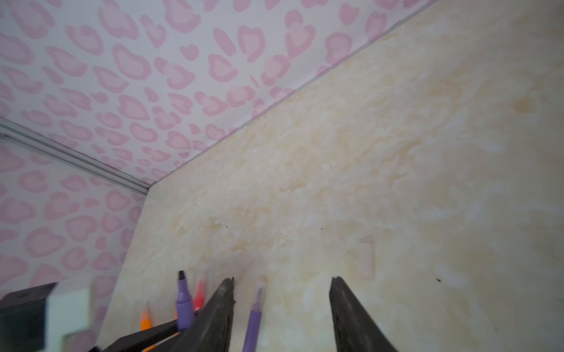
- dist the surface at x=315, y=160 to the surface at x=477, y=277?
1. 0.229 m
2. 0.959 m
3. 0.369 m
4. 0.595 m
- 1. 0.229 m
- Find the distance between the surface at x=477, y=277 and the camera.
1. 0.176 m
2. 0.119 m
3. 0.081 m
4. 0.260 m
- 1. 0.176 m
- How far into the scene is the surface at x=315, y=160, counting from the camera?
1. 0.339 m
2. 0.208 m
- 1. 0.339 m
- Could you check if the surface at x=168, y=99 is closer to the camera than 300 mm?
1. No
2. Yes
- 1. No
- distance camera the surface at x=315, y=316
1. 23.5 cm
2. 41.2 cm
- 1. 23.5 cm
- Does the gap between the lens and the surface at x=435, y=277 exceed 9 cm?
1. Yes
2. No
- 1. Yes
